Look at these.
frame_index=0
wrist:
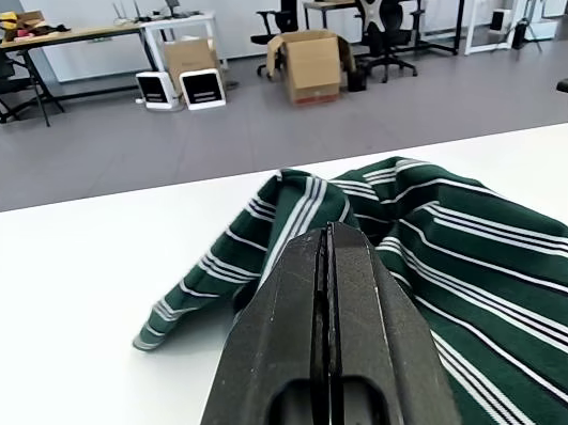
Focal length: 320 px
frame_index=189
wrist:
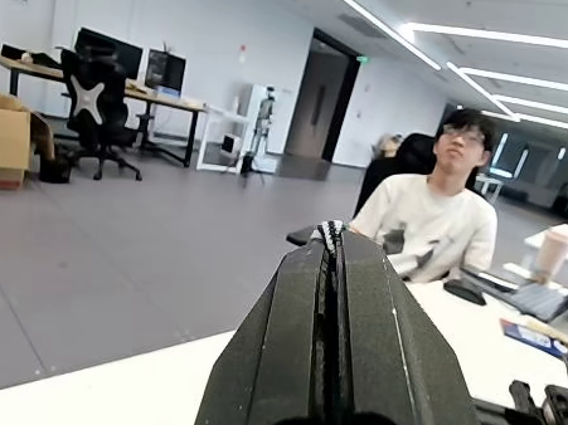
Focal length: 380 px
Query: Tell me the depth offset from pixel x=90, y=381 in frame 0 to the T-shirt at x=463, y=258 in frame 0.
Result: -4.4 centimeters
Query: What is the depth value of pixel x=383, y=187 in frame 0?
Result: 19.3 centimeters
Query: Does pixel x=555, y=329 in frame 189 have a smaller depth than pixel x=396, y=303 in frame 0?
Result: No
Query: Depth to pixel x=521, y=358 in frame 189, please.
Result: 73.1 centimeters
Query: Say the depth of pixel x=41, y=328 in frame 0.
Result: 25.1 centimeters
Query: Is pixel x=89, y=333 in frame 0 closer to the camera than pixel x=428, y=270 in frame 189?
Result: Yes
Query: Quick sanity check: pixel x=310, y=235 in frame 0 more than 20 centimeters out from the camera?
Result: No
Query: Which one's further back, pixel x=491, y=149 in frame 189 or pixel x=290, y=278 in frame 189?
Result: Pixel x=491, y=149 in frame 189
